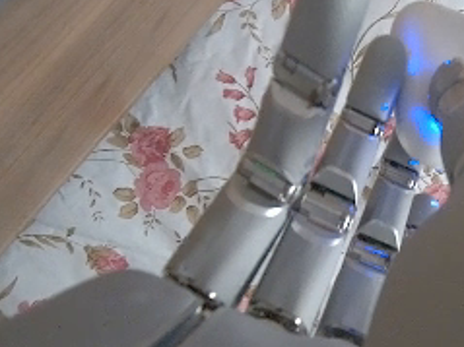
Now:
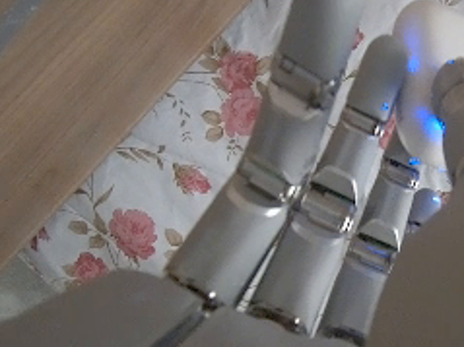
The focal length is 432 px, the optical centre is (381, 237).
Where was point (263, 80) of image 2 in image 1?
[177, 152]
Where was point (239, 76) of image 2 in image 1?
[152, 150]
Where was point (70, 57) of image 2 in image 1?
out of view
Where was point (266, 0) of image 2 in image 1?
[175, 75]
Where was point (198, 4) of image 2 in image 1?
[99, 87]
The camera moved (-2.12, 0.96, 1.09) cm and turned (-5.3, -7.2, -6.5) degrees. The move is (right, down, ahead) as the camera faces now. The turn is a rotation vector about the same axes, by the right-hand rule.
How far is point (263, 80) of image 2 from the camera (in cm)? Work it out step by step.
Same point in image 1: (177, 152)
Lens distortion: small, but non-square pixels can throw off triangulation
Depth ≈ 54.3 cm
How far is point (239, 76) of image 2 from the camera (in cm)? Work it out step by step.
Same point in image 1: (152, 150)
Lens distortion: small, but non-square pixels can throw off triangulation
Depth ≈ 54.4 cm
